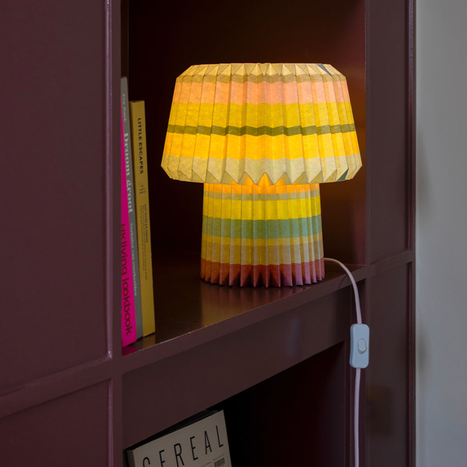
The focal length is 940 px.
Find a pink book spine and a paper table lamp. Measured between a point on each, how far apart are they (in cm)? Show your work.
Pink book spine: at (127, 263), depth ≈ 93.6 cm
Paper table lamp: at (262, 163), depth ≈ 112.7 cm
Difference across the image ≈ 18.0 cm
Depth difference = 112.7 - 93.6 = 19.1 cm
Distance = √(difference across the image² + depth difference²) = √(18.0² + 19.1²) = 26.2 cm
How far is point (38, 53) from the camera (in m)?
0.796
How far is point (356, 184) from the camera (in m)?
1.346
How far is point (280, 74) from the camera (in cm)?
113.9
